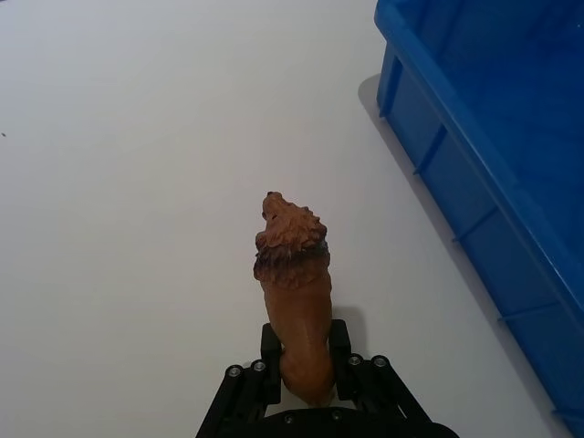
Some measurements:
Check whether the distance from the camera to the spot at (374,395) exceeds 7 centimeters.
Answer: Yep
Check which of the spot at (417,216) and the spot at (117,55) is farther from the camera.
Answer: The spot at (117,55)
What distance is the spot at (282,170) from the camera at in cm?
Answer: 21.2 centimeters
The spot at (225,158) — depth in cm?
Answer: 21.4 centimeters
Could you estimate how far the spot at (385,105) is from the camera in cm?
Answer: 20.9 centimeters
What's the depth to the spot at (377,206) in cm?
Answer: 20.4 centimeters
